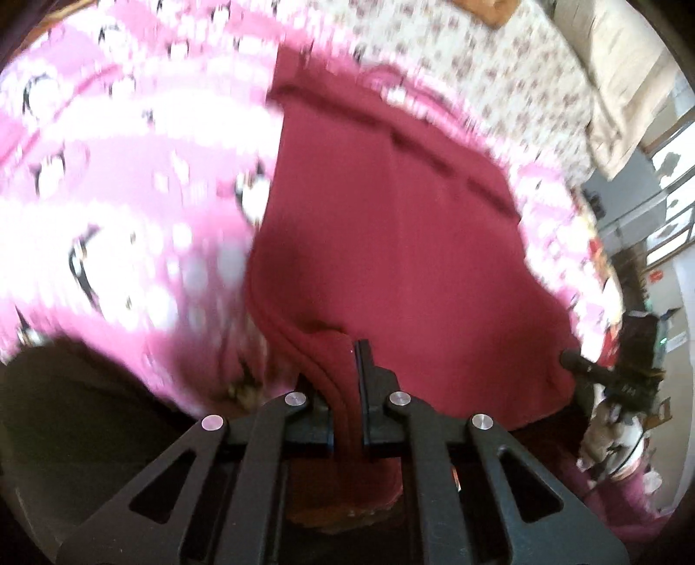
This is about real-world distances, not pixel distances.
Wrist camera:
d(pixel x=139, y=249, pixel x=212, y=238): 5.0 cm
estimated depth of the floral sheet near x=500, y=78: 43.1 cm
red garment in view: yes
